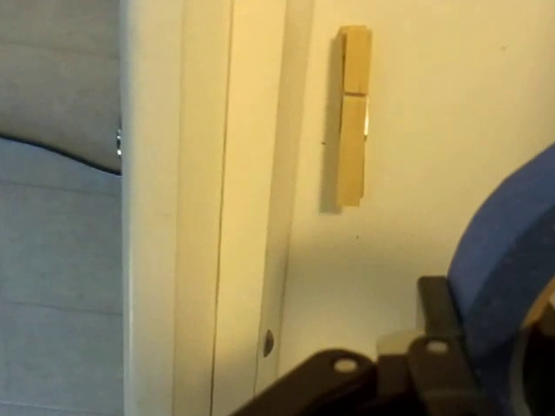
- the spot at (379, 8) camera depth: 25.4 cm
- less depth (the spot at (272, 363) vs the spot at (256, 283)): The spot at (256, 283)
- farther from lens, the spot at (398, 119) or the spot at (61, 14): The spot at (61, 14)
